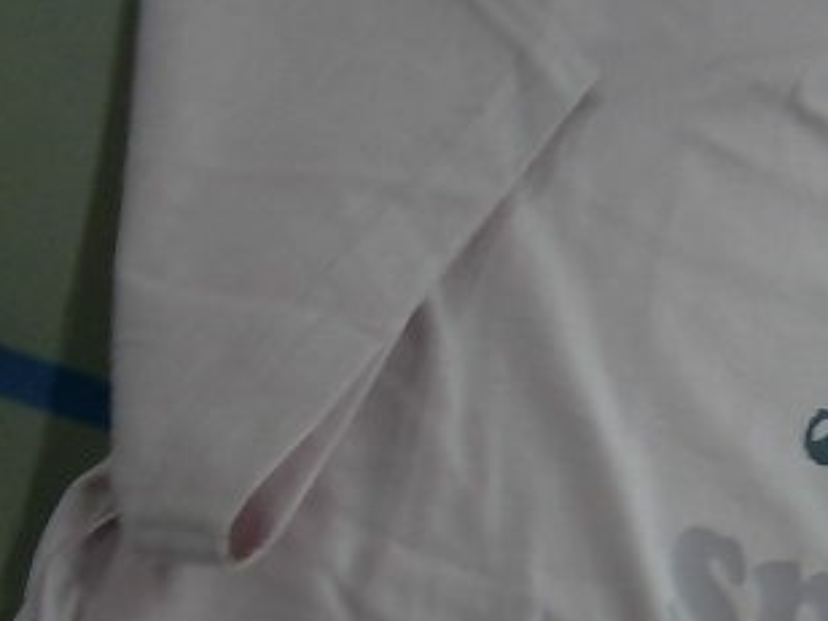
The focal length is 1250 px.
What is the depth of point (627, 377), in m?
0.32
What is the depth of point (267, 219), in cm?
27.2
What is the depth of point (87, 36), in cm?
26.1
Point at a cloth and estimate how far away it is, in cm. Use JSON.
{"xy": [651, 619], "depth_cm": 30.7}
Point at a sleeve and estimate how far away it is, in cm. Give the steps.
Pixel: (345, 84)
Opposite edges: (127, 167), (499, 202)
Size in pixels = sqrt((499 - 127)**2 + (202 - 167)**2) = 374 px
Physical size ~ 8.8 cm
Distance from the camera = focal length * physical size / size in pixels = 1250 * 8.8 / 374 = 29.4 cm
